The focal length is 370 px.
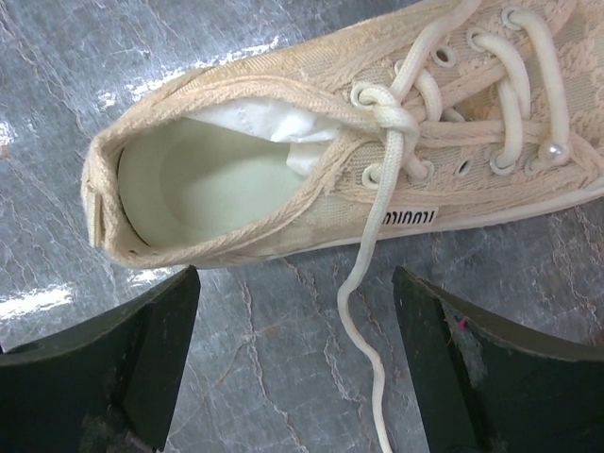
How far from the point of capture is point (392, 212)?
120 mm

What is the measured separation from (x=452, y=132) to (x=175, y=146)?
0.097 m

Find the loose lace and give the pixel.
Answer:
[354, 281]

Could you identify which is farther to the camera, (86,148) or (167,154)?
(86,148)

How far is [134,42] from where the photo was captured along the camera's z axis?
174mm

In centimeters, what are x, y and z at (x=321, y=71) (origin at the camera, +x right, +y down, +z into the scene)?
(0.6, -4.4, 10.4)

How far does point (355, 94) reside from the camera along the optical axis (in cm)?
10.3

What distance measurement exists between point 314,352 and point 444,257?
0.084 metres

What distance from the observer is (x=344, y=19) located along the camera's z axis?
170 millimetres

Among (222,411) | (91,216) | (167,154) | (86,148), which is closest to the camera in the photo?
(91,216)

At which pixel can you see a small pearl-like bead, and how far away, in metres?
(552, 149), 0.120 metres

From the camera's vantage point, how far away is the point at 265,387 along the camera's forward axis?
0.664 ft

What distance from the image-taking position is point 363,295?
7.55 inches

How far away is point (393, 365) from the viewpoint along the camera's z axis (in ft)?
0.650

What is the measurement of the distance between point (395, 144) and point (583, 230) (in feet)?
0.480

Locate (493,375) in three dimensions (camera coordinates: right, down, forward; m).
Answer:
(0.039, 0.030, 0.075)

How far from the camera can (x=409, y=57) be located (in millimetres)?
100

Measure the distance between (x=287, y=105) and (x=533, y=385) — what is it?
0.279ft

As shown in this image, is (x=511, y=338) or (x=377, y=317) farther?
(x=377, y=317)
